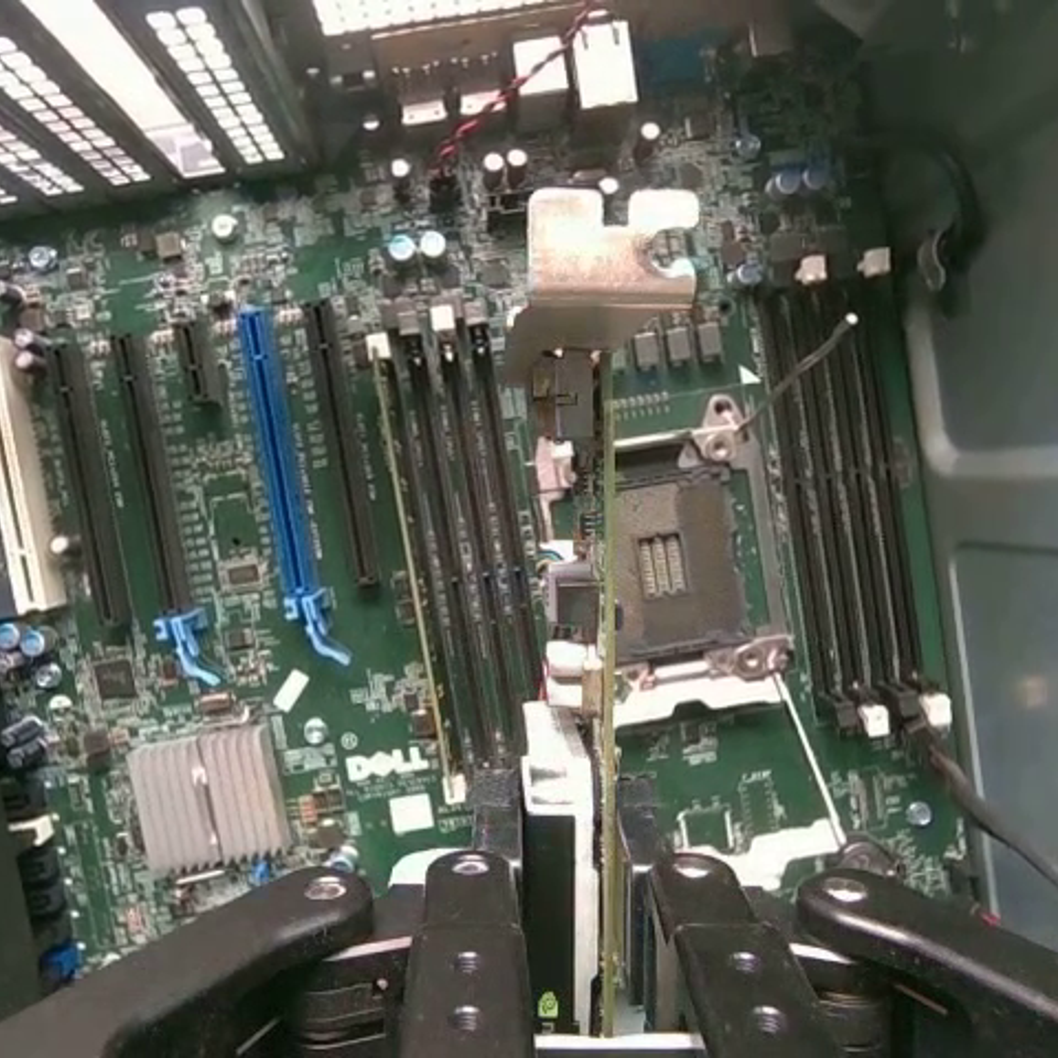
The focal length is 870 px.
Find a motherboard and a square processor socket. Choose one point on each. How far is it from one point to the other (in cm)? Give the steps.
Motherboard: at (254, 505), depth ≈ 28.0 cm
Square processor socket: at (679, 589), depth ≈ 28.5 cm
Difference across the image ≈ 14.1 cm
Depth difference = 28.5 − 28.0 = 0.5 cm
Distance = √(difference across the image² + depth difference²) = √(14.1² + 0.5²) = 14.1 cm
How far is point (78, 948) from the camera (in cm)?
28.5
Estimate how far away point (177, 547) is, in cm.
27.8
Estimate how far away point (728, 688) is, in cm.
27.8
